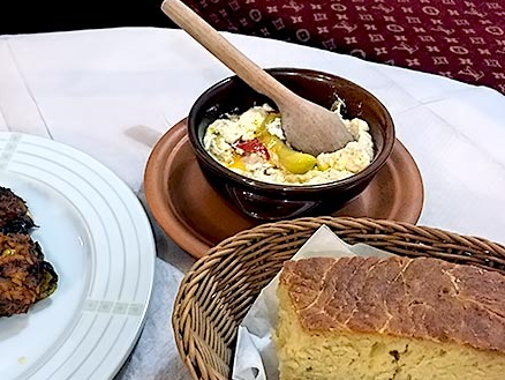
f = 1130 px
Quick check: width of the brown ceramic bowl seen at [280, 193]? 12.5 cm
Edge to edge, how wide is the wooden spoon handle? 1.3 cm
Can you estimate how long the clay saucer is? 17.7 cm
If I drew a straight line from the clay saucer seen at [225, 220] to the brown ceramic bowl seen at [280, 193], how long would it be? 5.8 cm
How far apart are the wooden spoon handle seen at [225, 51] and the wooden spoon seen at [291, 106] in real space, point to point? 5.9 cm
